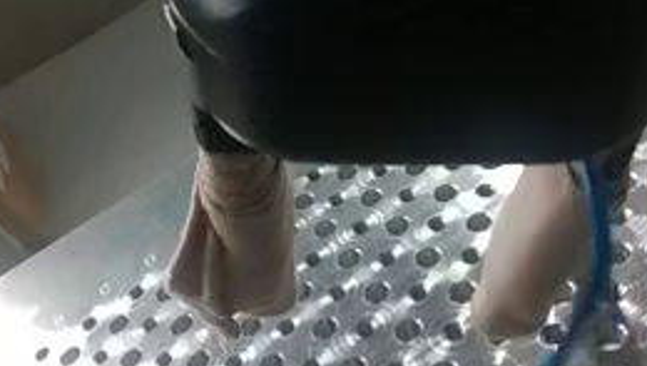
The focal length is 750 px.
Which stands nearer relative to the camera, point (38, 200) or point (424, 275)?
point (424, 275)

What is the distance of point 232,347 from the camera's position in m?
0.244

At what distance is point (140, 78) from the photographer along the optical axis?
1.967 metres

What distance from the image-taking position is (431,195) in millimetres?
260

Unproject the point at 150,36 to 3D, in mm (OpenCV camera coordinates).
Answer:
(-474, -401, 2136)

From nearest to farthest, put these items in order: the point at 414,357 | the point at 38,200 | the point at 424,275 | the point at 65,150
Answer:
the point at 414,357 < the point at 424,275 < the point at 38,200 < the point at 65,150

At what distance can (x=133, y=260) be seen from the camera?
298 millimetres

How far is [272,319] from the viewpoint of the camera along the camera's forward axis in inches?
9.67

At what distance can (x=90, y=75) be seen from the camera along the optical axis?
2.091 metres

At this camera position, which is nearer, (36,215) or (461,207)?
(461,207)

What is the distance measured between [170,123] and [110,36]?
0.637 m

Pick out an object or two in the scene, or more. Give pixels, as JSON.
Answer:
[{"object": "cable", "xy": [600, 265]}]

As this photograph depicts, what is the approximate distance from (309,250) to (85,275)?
9.9 centimetres

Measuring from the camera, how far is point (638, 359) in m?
0.186

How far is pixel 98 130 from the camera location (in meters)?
1.840

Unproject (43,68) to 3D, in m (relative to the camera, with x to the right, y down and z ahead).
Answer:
(-0.809, -0.329, 2.260)

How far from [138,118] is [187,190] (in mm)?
1553
